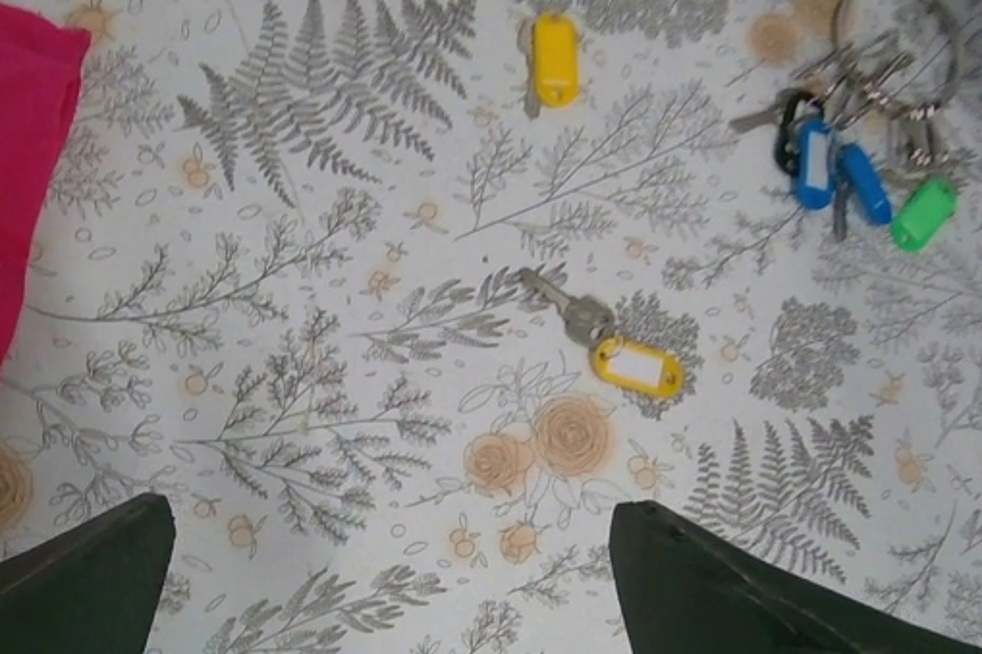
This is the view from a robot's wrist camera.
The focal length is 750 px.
The lateral correction needed for the green tag at (927, 211) is to the right.
The straight-line distance between the gripper tips and the yellow-tagged key at (629, 365) is 24.8 cm.
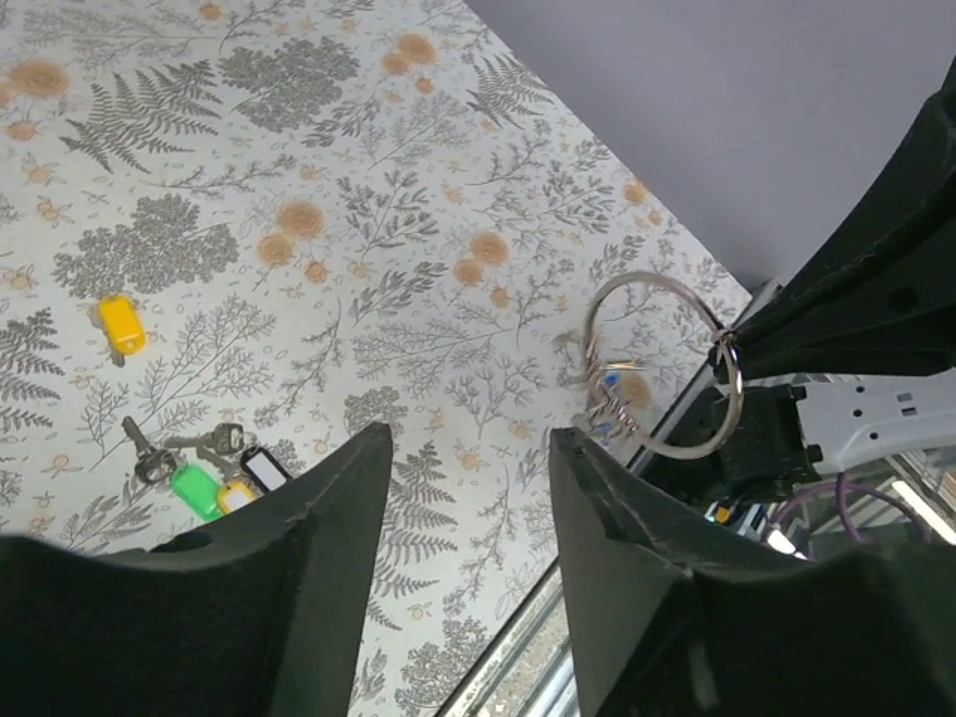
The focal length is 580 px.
The lateral correction needed for the yellow-tagged key at (121, 321) is to the left.
The straight-line distance between the gripper tips and the green tag at (194, 484) is 33.1 cm.
